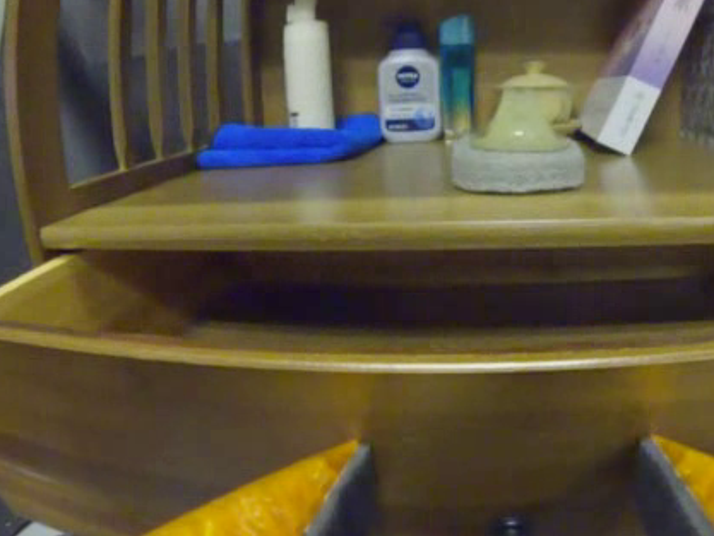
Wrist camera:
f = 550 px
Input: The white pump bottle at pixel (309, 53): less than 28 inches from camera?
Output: Yes
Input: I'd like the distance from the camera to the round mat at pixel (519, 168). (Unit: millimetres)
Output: Roughly 278 millimetres
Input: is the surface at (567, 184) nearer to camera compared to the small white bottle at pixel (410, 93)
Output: Yes
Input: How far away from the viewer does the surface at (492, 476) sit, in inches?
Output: Roughly 5.7 inches
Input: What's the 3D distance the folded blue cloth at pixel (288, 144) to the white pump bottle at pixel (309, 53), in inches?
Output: Roughly 4.6 inches
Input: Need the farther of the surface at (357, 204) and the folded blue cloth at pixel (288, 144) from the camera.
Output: The folded blue cloth at pixel (288, 144)
